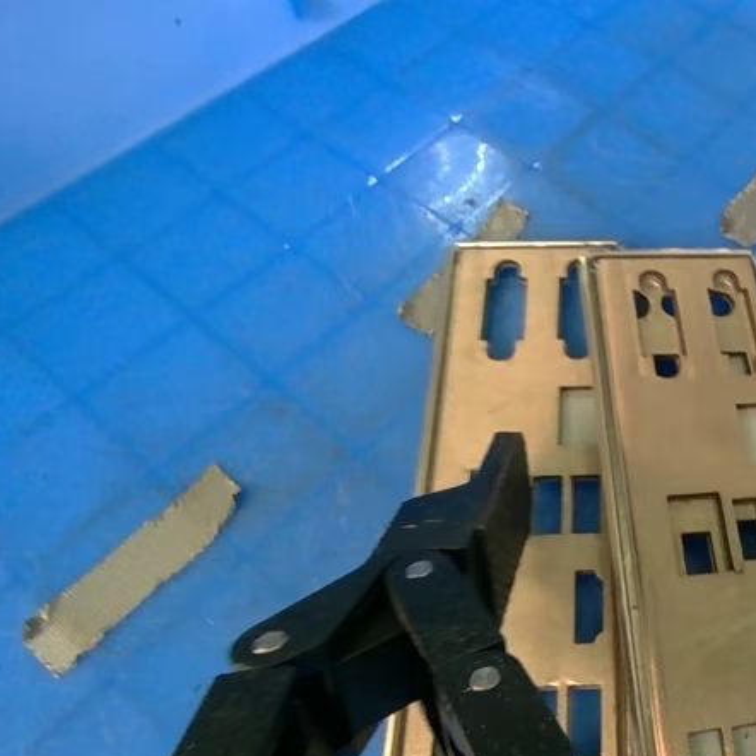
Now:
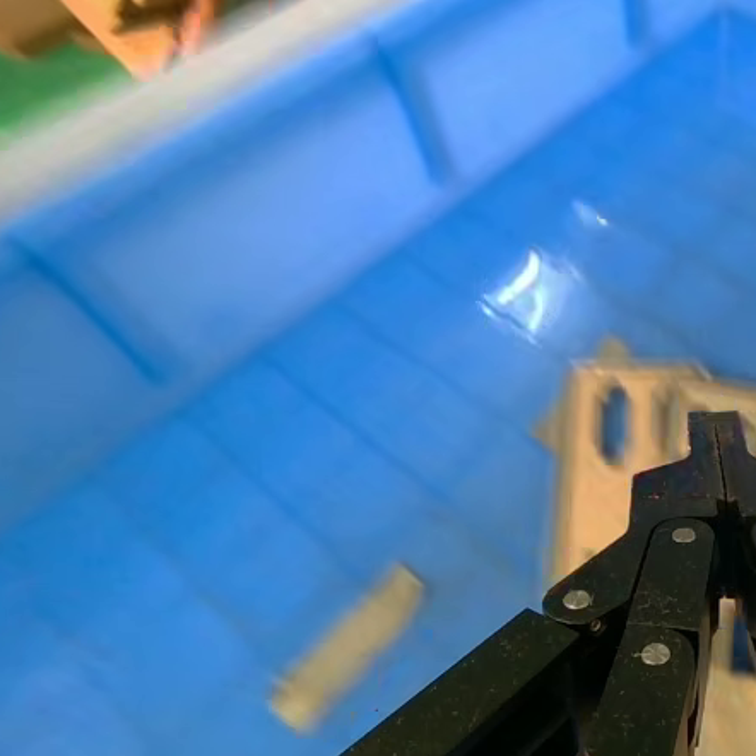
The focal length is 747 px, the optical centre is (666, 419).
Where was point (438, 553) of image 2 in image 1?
[269, 453]
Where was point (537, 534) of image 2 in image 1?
[401, 430]
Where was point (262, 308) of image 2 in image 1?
[68, 158]
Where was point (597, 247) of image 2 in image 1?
[499, 106]
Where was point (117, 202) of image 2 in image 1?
out of view
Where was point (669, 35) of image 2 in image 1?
out of view
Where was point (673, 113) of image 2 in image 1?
out of view
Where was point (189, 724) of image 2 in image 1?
out of view
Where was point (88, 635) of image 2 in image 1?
out of view
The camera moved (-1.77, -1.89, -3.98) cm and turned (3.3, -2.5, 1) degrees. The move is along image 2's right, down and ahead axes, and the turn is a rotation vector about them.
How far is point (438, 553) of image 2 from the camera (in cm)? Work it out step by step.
Match in image 1: (269, 453)
Lens distortion: small
Without the rotation = (269, 453) rotated by (-3.3, 2.5, -1) degrees = (309, 502)
Parallax in x = 309 - 438 = -129 px
Pixels from centre = 309 - 666 = -357 px
Depth = (focal length * move right - pixels from centre * move ahead) / parallax = (747 * (-1.77) - (-357) * (-3.98)) / (-129) = (-1322.19 - 1420.86) / (-129) = -2743.05 / (-129) = 21.3 cm
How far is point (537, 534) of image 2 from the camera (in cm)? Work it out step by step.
Match in image 1: (401, 430)
Lens distortion: small
Without the rotation = (401, 430) rotated by (-3.3, 2.5, -1) degrees = (437, 477)
Parallax in x = 437 - 537 = -100 px
Pixels from centre = 437 - 666 = -229 px
Depth = (focal length * move right - pixels from centre * move ahead) / parallax = (747 * (-1.77) - (-229) * (-3.98)) / (-100) = (-1322.19 - 911.42) / (-100) = -2233.61 / (-100) = 22.3 cm
